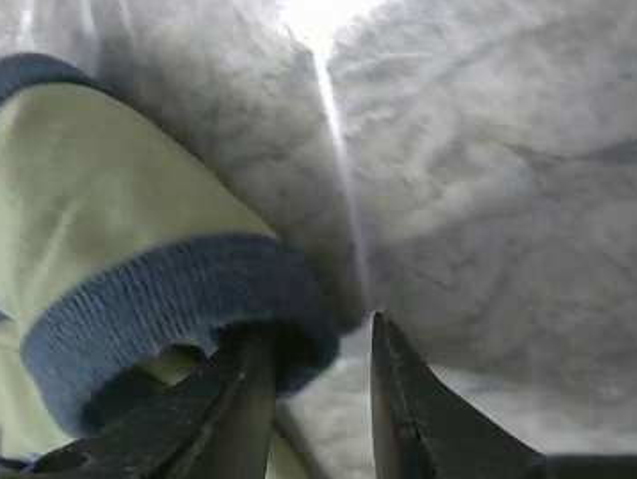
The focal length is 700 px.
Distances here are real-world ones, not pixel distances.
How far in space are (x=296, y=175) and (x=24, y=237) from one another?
5.3 centimetres

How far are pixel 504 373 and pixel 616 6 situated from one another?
7.2cm

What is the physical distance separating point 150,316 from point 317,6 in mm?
61

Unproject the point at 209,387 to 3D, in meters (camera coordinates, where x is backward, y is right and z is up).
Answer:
(-0.105, -0.016, -0.022)

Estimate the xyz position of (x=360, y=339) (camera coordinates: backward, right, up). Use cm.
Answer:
(-15.5, 0.9, -2.2)

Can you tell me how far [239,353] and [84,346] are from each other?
2.8 centimetres

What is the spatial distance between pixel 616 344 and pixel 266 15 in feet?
0.28

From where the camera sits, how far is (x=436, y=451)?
0.259ft

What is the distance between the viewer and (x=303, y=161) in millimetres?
138

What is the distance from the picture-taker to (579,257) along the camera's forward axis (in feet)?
0.38

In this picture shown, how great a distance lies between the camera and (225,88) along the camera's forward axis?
140 millimetres

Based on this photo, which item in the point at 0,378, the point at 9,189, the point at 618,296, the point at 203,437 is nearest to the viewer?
the point at 203,437

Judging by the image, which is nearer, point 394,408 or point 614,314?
point 394,408

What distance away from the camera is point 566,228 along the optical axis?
0.11 meters

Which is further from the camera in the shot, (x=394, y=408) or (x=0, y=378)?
(x=0, y=378)

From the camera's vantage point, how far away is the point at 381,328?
5.38 inches

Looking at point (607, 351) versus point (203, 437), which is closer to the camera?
point (203, 437)

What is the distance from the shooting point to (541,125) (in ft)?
0.35

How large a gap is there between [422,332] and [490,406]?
0.02 metres

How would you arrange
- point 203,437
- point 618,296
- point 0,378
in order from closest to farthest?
point 203,437
point 618,296
point 0,378

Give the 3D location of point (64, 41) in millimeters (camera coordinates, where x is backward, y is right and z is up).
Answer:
(-160, -57, 44)

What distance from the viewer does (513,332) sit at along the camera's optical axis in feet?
0.43

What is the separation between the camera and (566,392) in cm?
13.1
